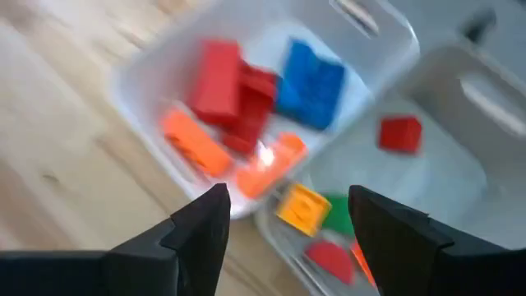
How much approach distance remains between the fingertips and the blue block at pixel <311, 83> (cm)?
14.7
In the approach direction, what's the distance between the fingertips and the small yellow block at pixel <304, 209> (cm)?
9.6
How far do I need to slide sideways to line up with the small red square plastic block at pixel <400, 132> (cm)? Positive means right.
11.3
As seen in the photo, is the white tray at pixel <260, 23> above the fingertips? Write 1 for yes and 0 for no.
1
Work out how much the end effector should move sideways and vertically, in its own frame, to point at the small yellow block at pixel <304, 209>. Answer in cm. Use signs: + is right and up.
2.1, -6.9
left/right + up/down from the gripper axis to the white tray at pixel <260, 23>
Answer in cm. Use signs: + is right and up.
-1.7, 8.0
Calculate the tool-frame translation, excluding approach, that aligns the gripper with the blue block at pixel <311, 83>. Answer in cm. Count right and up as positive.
2.9, 2.7
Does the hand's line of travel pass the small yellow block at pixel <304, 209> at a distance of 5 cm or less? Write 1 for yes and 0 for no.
0
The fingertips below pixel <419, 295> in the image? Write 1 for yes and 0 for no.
0
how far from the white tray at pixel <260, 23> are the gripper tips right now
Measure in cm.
20.9
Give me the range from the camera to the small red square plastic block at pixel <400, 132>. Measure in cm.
24.5
